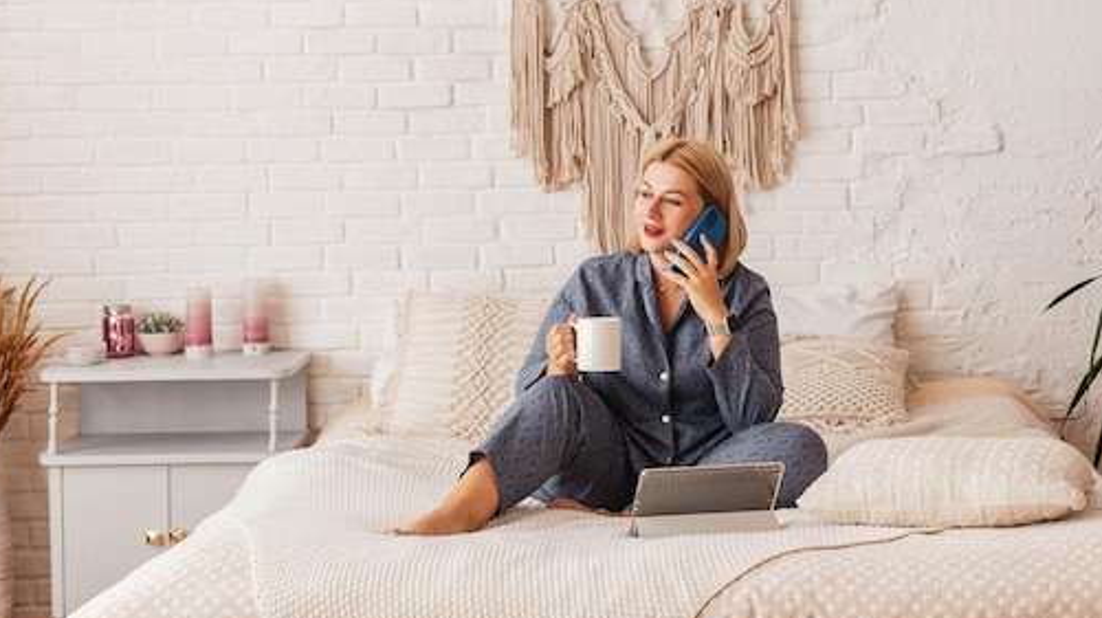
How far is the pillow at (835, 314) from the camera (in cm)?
376.4
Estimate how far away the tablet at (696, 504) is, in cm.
241.6
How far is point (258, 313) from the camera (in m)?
3.797
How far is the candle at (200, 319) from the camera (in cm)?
373.5
